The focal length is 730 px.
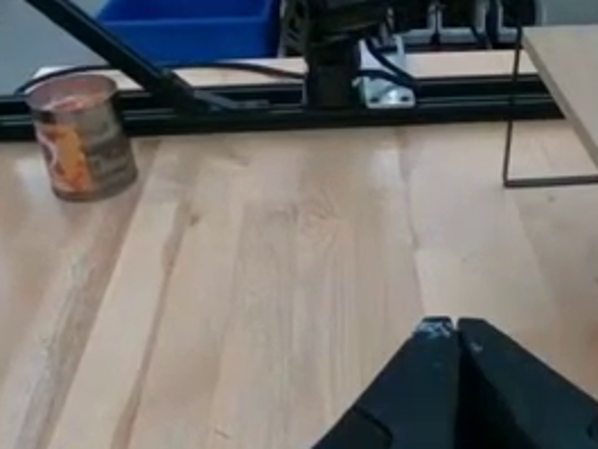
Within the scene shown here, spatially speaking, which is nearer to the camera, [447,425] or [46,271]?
[447,425]

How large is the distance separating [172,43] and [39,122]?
1797 mm

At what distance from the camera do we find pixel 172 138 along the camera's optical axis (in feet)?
2.500

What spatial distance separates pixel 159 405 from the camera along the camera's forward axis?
1.537ft

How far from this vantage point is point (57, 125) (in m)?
0.637

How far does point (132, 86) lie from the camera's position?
2.625 ft

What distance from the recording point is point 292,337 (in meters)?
0.508

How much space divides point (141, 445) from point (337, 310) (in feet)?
0.529

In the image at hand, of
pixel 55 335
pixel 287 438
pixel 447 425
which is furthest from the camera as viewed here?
pixel 55 335

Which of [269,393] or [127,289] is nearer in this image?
[269,393]

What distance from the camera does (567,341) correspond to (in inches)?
18.81

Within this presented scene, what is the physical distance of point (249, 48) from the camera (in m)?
2.378

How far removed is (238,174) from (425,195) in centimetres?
17.7

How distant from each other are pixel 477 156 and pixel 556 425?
640 mm

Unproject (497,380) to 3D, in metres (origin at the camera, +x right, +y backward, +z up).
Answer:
(0.022, -0.080, -0.018)

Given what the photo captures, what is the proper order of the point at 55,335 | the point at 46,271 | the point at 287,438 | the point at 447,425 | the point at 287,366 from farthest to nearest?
the point at 46,271, the point at 55,335, the point at 287,366, the point at 287,438, the point at 447,425

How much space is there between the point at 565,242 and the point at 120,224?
0.371 meters

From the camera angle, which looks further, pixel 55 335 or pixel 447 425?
pixel 55 335

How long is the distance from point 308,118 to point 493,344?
26.36 inches

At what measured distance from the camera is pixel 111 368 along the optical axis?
0.499 meters

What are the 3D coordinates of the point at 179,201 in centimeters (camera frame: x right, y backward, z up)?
(-10.4, -66.4, 2.0)

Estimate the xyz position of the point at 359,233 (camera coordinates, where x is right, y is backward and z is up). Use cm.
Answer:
(5.2, -60.2, -0.8)

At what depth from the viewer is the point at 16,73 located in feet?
9.513
